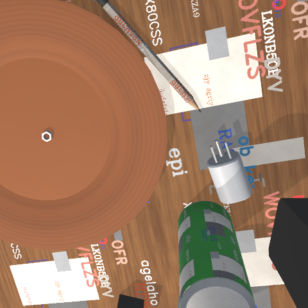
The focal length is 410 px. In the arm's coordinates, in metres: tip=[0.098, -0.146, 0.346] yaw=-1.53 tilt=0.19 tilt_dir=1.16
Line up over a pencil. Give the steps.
Pencil: at (148, 53)
Going straight down, the gripper lands at: (150, 72)
Gap right in the picture ≈ -0.002 m
Gap up in the picture ≈ 0.016 m
Picture right, in the arm's axes = (cos(yaw), sin(yaw)) = (cos(-1.53), sin(-1.53)) = (0.041, -0.999)
Picture up, in the arm's axes = (-sin(yaw), cos(yaw)) = (0.999, 0.041)
Move = gap right × picture right + gap up × picture up = -0.002 × (0.041, -0.999) + 0.016 × (0.999, 0.041) = (0.016, 0.003) m
Goal = tip + move = (0.098, -0.146) + (0.016, 0.003) = (0.114, -0.143) m
Distance to move = √(0.016² + 0.003²) = 0.016 m
Lined up before moving (within 0.02 m)? 0.016 < 0.02, so yes
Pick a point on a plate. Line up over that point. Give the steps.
Plate: at (28, 94)
Going straight down, the gripper lands at: (150, 72)
Gap right in the picture ≈ -0.118 m
Gap up in the picture ≈ -0.026 m
Picture right, in the arm's axes = (cos(yaw), sin(yaw)) = (cos(-1.53), sin(-1.53)) = (0.041, -0.999)
Picture up, in the arm's axes = (-sin(yaw), cos(yaw)) = (0.999, 0.041)
Move = gap right × picture right + gap up × picture up = -0.118 × (0.041, -0.999) + (-0.026) × (0.999, 0.041) = (-0.031, 0.117) m
Goal = tip + move = (0.098, -0.146) + (-0.031, 0.117) = (0.067, -0.029) m
Distance to move = √((-0.031)² + 0.117²) = 0.121 m
Lined up before moving (within 0.02 m)? 0.121 ≥ 0.02, so no
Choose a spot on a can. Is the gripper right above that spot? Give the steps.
Can: at (210, 260)
Going straight down, the gripper lands at: (150, 72)
Gap right in the picture ≈ 0.056 m
Gap up in the picture ≈ -0.127 m
Picture right, in the arm's axes = (cos(yaw), sin(yaw)) = (cos(-1.53), sin(-1.53)) = (0.041, -0.999)
Picture up, in the arm's axes = (-sin(yaw), cos(yaw)) = (0.999, 0.041)
Move = gap right × picture right + gap up × picture up = 0.056 × (0.041, -0.999) + (-0.127) × (0.999, 0.041) = (-0.125, -0.061) m
Goal = tip + move = (0.098, -0.146) + (-0.125, -0.061) = (-0.027, -0.207) m
Distance to move = √((-0.125)² + (-0.061)²) = 0.139 m
Lined up (within 0.02 m)? 0.139 ≥ 0.02, so no
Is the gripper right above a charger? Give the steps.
Charger: at (228, 175)
Going straight down, the gripper lands at: (150, 72)
Gap right in the picture ≈ 0.075 m
Gap up in the picture ≈ -0.087 m
Picture right, in the arm's axes = (cos(yaw), sin(yaw)) = (cos(-1.53), sin(-1.53)) = (0.041, -0.999)
Picture up, in the arm's axes = (-sin(yaw), cos(yaw)) = (0.999, 0.041)
Move = gap right × picture right + gap up × picture up = 0.075 × (0.041, -0.999) + (-0.087) × (0.999, 0.041) = (-0.084, -0.078) m
Goal = tip + move = (0.098, -0.146) + (-0.084, -0.078) = (0.014, -0.224) m
Distance to move = √((-0.084)² + (-0.078)²) = 0.115 m
Lined up (within 0.02 m)? 0.115 ≥ 0.02, so no
